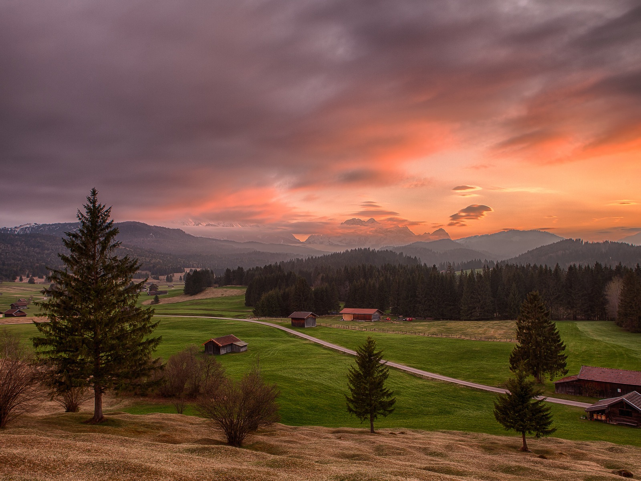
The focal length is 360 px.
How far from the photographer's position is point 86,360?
27.0 m

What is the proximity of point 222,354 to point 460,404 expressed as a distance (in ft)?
147

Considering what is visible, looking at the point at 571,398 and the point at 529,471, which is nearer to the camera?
the point at 529,471

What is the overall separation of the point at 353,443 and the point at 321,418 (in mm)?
13754

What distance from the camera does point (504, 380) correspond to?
193ft

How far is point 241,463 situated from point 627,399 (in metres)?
48.1

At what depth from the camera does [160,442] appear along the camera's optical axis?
24531 mm

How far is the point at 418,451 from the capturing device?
29.0m

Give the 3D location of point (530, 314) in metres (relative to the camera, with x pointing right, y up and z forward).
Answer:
(35.13, -12.29, 59.56)

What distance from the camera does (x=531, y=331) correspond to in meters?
58.2

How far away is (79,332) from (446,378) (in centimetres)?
5426

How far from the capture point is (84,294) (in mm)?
27469

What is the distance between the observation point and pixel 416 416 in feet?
151

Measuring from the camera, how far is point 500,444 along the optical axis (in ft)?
110

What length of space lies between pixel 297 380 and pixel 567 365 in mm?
50513

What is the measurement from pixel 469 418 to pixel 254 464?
33.8m

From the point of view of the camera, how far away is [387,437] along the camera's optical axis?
3397 cm

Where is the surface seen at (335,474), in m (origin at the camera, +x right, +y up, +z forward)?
(0.85, -12.95, 19.73)

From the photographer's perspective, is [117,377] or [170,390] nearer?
[117,377]

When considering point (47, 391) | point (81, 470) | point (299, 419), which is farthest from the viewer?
point (299, 419)

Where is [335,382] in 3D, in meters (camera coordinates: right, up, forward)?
(2.32, -21.99, 55.00)

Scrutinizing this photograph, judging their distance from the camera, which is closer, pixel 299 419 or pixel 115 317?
pixel 115 317

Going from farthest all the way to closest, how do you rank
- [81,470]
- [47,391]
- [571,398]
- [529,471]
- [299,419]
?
[571,398], [299,419], [47,391], [529,471], [81,470]
